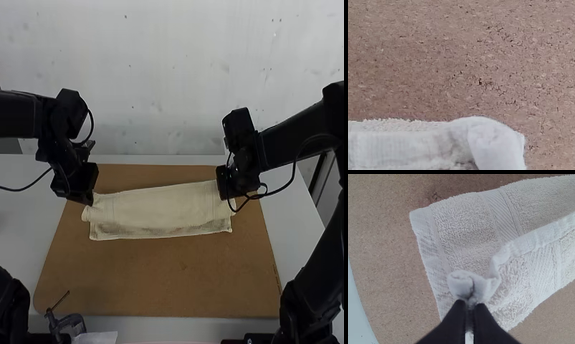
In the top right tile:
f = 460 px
What is the distance between the camera and the brown fiberboard at (392, 77)? Answer in a sentence.
Answer:
Its depth is about 202 mm.
I'd like the distance from the camera to the surface at (405, 95). Tell me briefly.
Answer:
200 mm or so.
Camera distance of the surface at (373, 93)? Tell me briefly.
Answer:
Looks like 200 mm.
